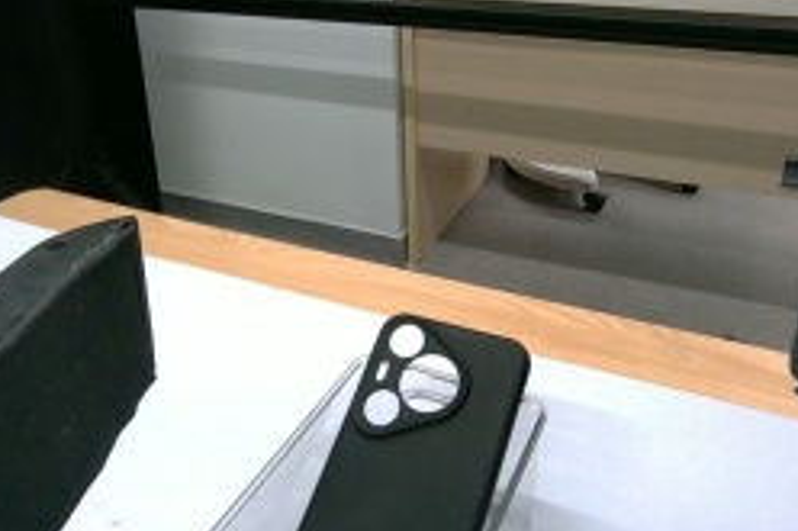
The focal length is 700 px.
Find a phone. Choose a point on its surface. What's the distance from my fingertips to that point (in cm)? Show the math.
Where the fingertips would meet: at (461, 240), depth ≈ 11.2 cm
Phone: at (410, 468), depth ≈ 30.9 cm
Forward = object depth − fingertip depth = 30.9 − 11.2 = 19.7 cm
Right of the fingertips ≈ -0.7 cm
Down from the fingertips ≈ 11.3 cm
Distance = √(forward² + right² + down²) = √(19.7² + (-0.7)² + 11.3²) = 22.7 cm
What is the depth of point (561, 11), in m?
1.102
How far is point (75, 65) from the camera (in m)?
1.595
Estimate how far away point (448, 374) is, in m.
0.331
